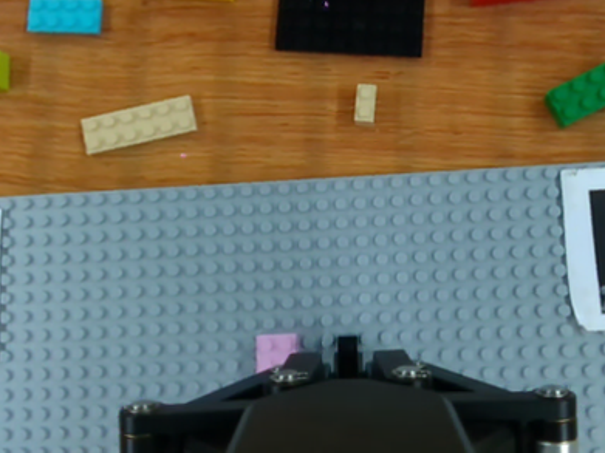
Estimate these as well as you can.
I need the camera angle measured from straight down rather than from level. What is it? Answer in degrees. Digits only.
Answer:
9
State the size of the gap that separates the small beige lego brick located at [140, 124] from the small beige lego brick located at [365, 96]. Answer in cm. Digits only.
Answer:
7
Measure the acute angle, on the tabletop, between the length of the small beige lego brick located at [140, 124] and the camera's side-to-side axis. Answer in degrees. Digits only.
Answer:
12
